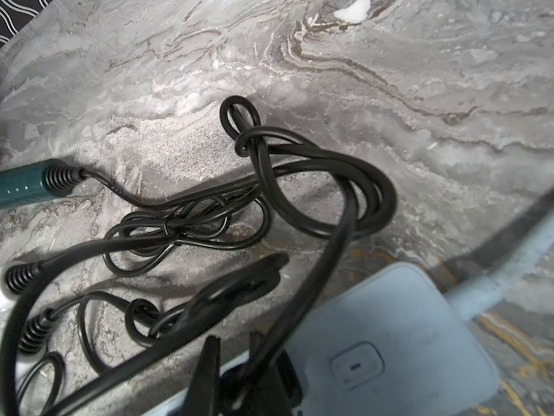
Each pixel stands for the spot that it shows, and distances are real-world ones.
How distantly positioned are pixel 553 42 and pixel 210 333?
0.680 ft

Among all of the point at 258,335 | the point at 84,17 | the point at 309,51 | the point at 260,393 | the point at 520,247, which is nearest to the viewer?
the point at 260,393

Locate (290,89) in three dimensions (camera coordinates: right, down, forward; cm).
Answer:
(0.7, -7.0, 17.4)

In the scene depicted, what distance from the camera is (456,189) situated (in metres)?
0.135

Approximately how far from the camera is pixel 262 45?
0.626ft

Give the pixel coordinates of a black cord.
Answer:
(347, 226)

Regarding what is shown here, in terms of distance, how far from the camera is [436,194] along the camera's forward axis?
137mm

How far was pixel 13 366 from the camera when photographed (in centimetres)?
7.6

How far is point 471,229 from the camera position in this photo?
13.0 centimetres

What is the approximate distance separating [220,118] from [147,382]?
0.155 metres

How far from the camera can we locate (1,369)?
0.243ft

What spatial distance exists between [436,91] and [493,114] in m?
0.025

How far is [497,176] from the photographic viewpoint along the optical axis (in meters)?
0.132

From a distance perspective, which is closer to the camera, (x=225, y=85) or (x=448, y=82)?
(x=448, y=82)

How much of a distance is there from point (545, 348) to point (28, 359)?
0.287m

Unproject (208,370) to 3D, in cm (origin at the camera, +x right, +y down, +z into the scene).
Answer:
(-1.9, 4.0, 7.3)

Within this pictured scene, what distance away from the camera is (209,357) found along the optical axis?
78 millimetres

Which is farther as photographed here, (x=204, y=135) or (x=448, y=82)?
(x=204, y=135)
